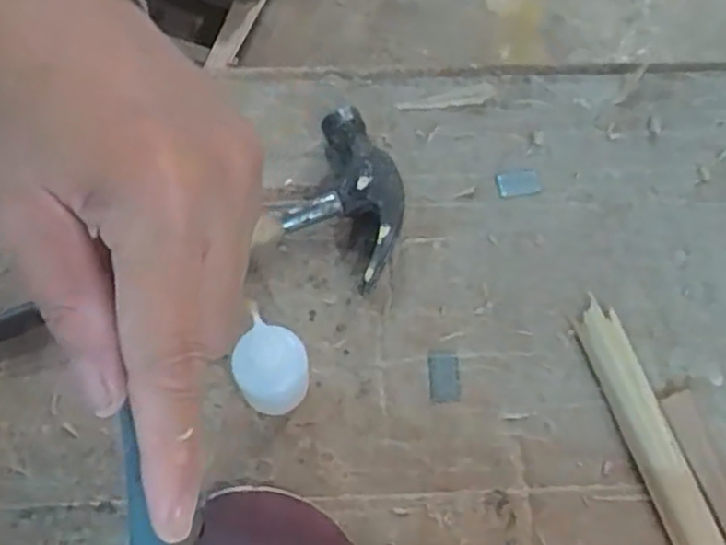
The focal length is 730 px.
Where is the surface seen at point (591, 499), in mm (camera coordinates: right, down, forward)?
(113, 112, 359)

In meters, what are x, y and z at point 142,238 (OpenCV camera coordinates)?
(-0.050, -0.008, 0.166)

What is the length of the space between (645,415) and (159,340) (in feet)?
0.93

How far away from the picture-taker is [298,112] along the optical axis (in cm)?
42.6

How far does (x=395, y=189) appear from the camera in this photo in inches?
15.51

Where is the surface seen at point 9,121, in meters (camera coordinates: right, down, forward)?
(-0.085, -0.036, 0.176)

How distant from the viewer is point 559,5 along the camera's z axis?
1755mm

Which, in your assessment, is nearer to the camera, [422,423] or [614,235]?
[422,423]

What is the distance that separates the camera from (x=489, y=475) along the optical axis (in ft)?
1.18

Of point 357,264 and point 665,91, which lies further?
point 665,91

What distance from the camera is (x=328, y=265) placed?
1.308 feet

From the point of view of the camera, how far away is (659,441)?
0.36m

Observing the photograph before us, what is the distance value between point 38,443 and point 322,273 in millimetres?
164

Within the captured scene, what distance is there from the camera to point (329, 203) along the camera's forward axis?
391mm

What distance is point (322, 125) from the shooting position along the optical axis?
1.358 feet

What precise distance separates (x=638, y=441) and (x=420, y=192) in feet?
0.57

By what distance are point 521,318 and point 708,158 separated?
155 mm

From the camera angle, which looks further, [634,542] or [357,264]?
[357,264]

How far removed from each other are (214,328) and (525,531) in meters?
0.24

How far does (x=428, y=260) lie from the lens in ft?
1.32

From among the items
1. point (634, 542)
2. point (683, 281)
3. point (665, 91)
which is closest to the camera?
point (634, 542)

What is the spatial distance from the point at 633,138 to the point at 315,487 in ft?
0.89

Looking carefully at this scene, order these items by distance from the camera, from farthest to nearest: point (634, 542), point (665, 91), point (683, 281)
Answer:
1. point (665, 91)
2. point (683, 281)
3. point (634, 542)
